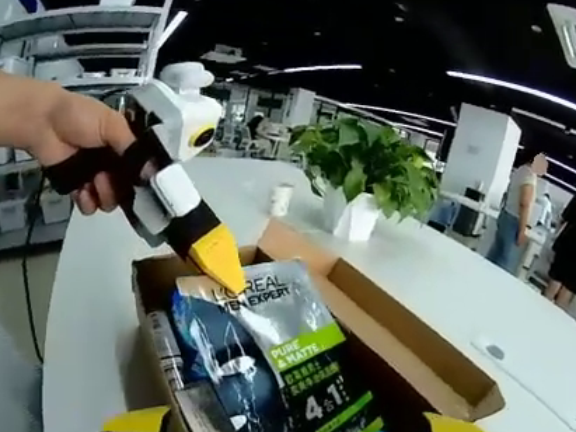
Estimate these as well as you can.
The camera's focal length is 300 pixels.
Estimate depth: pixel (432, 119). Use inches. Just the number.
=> 214.5
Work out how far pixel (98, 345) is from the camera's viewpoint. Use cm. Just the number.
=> 25.5
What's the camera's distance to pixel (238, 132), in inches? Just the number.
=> 246.6
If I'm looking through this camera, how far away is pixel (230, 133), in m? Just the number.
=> 6.261
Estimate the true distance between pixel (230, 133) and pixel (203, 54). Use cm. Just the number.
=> 192.2
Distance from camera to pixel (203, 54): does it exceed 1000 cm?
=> No.
